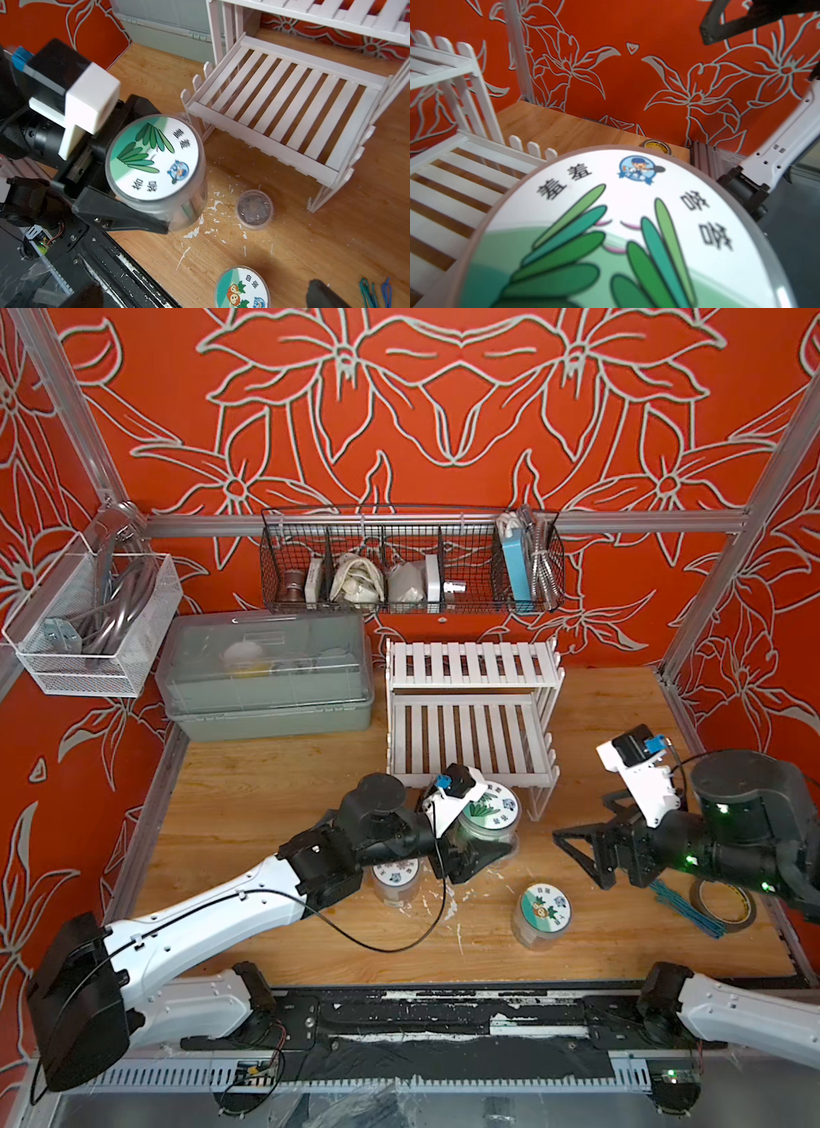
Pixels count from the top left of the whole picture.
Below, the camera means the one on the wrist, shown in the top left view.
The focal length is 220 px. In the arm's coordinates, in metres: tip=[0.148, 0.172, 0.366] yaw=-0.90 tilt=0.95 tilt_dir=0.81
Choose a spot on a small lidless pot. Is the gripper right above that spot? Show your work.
Small lidless pot: at (254, 209)
Where the gripper would land: (237, 290)
Offset right in the picture ≈ 0.039 m
Offset up in the picture ≈ 0.123 m
Picture right, in the arm's axes = (cos(yaw), sin(yaw)) = (cos(-0.90), sin(-0.90)) = (0.622, -0.783)
Picture up, in the arm's axes = (-sin(yaw), cos(yaw)) = (0.783, 0.622)
Move = offset right × picture right + offset up × picture up = 0.039 × (0.622, -0.783) + 0.123 × (0.783, 0.622) = (0.121, 0.046) m
Target = tip + move = (0.148, 0.172) + (0.121, 0.046) = (0.269, 0.218) m
Length of the move = √(0.121² + 0.046²) = 0.129 m
Lined up (within 0.02 m)? 0.129 ≥ 0.02, so no
